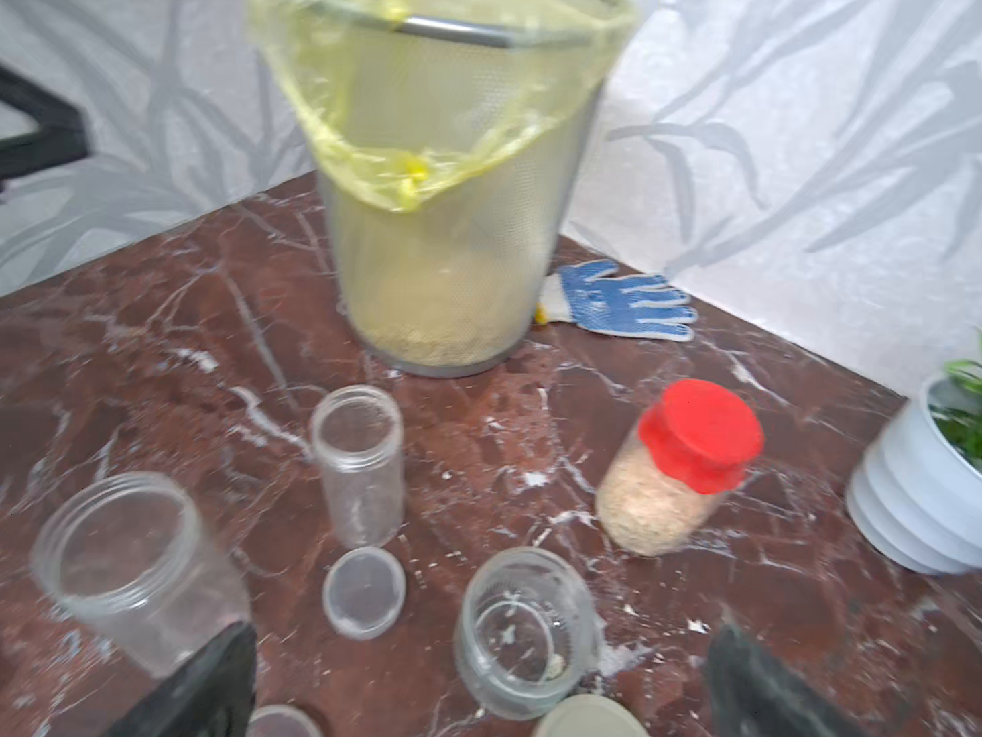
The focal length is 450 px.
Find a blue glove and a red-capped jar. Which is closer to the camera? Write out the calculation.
Blue glove: at (629, 305), depth ≈ 57.3 cm
Red-capped jar: at (692, 444), depth ≈ 27.7 cm
Depths: 27.7 < 57.3
Closer to the camera: red-capped jar
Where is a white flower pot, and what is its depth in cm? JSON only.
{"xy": [929, 509], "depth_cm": 33.8}
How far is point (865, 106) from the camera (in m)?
0.451
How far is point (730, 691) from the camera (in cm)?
8.7
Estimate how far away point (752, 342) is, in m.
0.559
